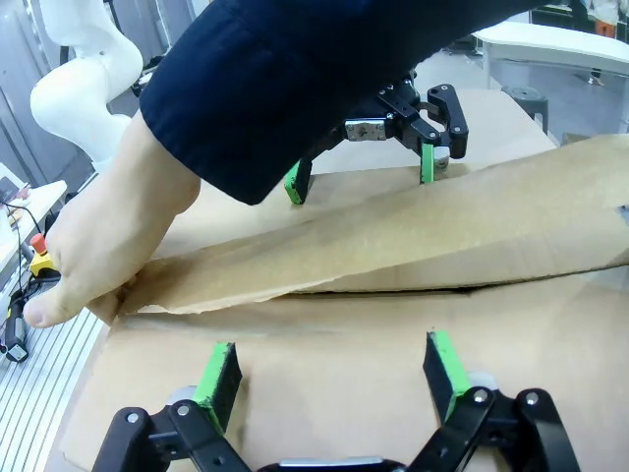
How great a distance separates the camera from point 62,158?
2.713 metres

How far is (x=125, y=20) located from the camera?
3.191 metres

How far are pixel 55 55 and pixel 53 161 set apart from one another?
102.4 cm

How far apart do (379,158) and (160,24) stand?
4.914m

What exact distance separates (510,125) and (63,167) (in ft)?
11.622

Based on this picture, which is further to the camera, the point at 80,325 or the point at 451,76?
the point at 451,76

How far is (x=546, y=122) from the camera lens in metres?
1.855

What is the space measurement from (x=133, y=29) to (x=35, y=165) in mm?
2156

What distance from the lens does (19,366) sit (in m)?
0.497

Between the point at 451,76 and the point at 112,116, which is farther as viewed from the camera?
the point at 451,76

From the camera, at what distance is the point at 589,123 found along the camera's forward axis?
217.1 centimetres

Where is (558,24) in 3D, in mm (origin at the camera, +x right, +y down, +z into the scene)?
(4019, -3630, 4078)

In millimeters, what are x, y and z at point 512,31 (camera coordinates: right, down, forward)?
(943, -1014, 1308)

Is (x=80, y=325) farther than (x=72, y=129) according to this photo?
Yes

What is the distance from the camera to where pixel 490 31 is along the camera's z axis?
1.299 metres

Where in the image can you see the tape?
[413,241]

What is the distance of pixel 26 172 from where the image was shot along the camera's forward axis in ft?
7.530

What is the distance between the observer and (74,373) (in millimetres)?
473
